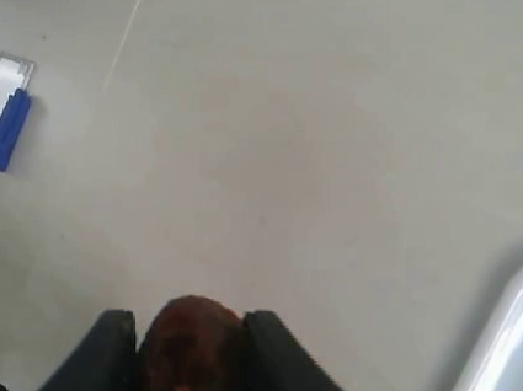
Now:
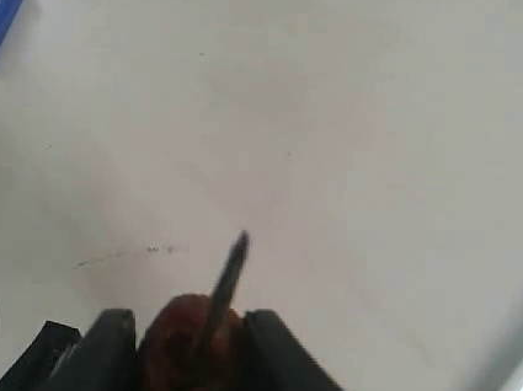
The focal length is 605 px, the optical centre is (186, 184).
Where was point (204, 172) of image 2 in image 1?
[196, 247]
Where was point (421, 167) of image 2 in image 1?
[370, 224]
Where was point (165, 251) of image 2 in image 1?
hidden
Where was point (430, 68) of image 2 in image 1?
[368, 137]
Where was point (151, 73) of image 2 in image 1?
[145, 161]
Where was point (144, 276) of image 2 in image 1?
hidden
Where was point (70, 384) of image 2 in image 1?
on the gripper
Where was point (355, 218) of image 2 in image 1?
[322, 275]
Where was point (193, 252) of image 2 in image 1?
hidden
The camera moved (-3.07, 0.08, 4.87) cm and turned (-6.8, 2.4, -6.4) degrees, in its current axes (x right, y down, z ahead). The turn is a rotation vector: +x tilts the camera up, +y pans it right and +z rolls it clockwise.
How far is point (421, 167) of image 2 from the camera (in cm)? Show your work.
Same point in image 1: (370, 224)
Lens distortion: small
With the camera's turn undone = (370, 224) rotated by (6.8, -2.4, 6.4) degrees = (341, 171)
Disparity in x = 341 - 421 = -80 px
Pixels from centre = 341 - 186 = 155 px
Depth = (focal length * move right - pixels from centre * move ahead) / disparity = (605 * (-3.07) - 155 * 4.87) / (-80) = (-1857.35 - 754.85) / (-80) = -2612.2 / (-80) = 32.7 cm
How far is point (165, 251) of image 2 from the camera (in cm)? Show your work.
Same point in image 1: hidden, so can't triangulate
Estimated depth ≈ 48.3 cm
